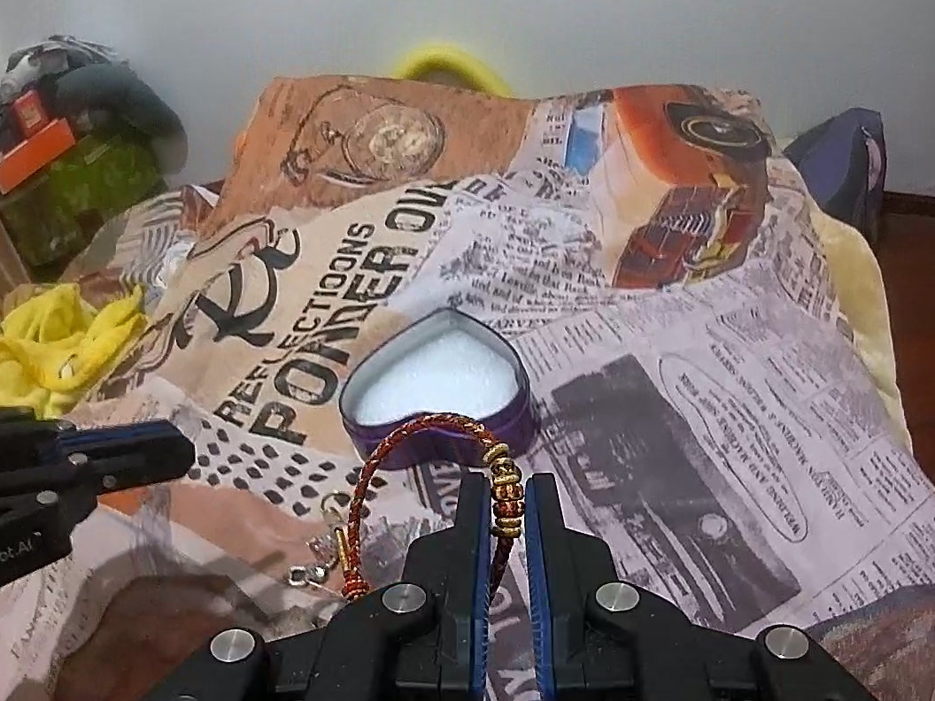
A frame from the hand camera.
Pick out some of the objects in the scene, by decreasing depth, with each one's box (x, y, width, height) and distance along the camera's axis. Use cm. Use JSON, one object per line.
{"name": "dark blue bag", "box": [784, 108, 102, 136], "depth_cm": 110.5}
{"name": "yellow cloth", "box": [811, 205, 100, 245], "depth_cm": 43.1}
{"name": "purple heart-shaped box", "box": [338, 308, 199, 161], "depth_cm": 31.0}

